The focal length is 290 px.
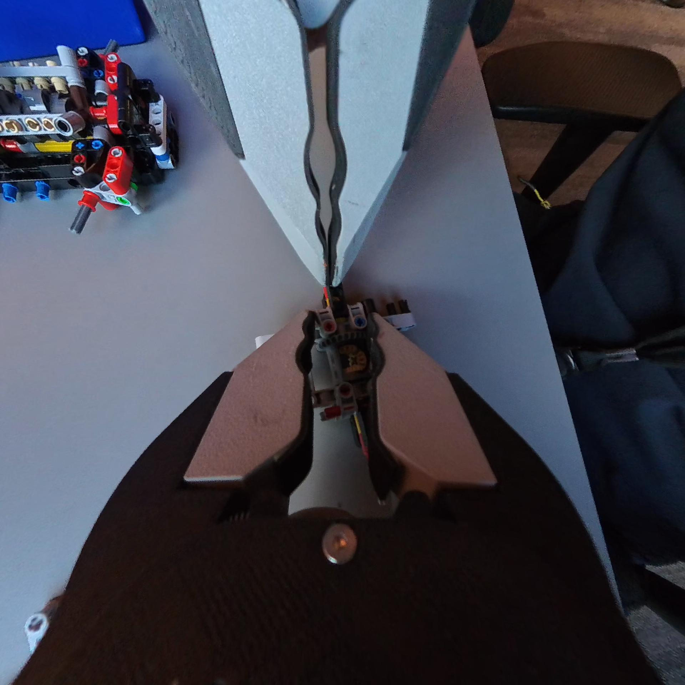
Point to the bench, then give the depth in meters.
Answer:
(148,333), 0.153 meters

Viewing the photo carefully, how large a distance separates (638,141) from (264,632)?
1.166 ft

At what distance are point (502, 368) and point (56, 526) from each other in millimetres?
239

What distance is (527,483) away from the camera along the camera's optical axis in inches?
2.47

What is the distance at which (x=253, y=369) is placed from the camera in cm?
9.5

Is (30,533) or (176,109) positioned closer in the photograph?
(30,533)

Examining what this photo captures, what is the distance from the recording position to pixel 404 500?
0.059 m

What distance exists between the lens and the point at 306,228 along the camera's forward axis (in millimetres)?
116

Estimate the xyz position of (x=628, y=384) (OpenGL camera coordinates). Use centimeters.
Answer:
(18.7, -2.8, -18.8)

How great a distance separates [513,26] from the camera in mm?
1354

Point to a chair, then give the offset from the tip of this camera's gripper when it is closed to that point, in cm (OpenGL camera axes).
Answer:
(578,96), offset (23.7, 23.2, -13.6)

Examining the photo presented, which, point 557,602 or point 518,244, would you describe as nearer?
point 557,602

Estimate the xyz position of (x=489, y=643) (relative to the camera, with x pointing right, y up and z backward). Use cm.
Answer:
(2.0, -4.2, -4.0)

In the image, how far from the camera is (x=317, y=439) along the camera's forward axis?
0.152 metres

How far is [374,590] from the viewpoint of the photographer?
0.145 feet

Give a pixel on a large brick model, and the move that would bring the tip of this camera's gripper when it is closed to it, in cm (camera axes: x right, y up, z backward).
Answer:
(85,130), offset (-13.8, 9.9, -0.2)

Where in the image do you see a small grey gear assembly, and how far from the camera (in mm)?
[343, 355], 147 mm

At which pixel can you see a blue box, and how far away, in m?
(70, 26), 0.178 m

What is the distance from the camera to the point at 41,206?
162mm

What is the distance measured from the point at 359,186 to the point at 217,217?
0.354 ft

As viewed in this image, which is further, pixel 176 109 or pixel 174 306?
pixel 176 109

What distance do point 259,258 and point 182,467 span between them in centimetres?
13.4
